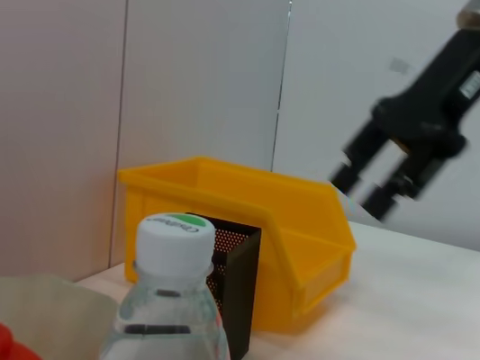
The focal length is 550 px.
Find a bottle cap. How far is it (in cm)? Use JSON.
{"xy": [175, 242], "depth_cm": 21.4}
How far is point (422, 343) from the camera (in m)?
0.525
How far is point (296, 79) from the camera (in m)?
0.951
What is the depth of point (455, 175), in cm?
86.7
